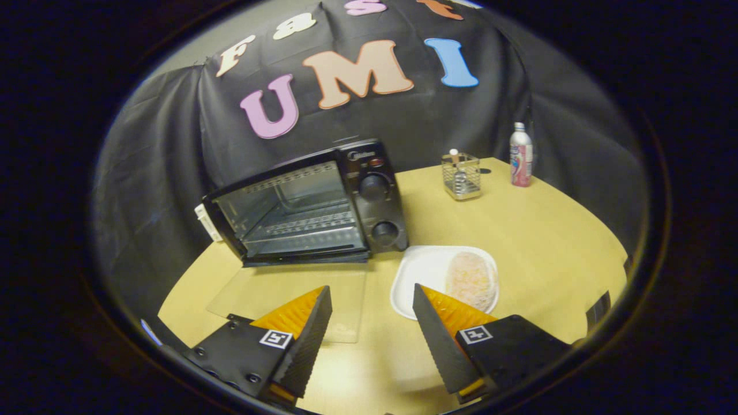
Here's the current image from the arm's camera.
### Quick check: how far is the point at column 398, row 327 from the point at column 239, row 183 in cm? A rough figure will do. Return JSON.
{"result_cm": 31}

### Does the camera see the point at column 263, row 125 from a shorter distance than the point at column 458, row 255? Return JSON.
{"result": false}

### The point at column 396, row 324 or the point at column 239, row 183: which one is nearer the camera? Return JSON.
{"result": "point at column 396, row 324"}

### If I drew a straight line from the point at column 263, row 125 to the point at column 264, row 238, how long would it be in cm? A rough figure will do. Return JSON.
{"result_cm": 61}

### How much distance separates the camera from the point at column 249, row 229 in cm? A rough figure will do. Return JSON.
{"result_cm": 34}

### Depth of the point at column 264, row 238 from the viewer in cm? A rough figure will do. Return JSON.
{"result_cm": 34}

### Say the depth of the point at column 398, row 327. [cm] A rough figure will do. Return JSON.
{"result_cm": 19}

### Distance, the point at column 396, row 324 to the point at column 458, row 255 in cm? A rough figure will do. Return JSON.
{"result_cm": 15}

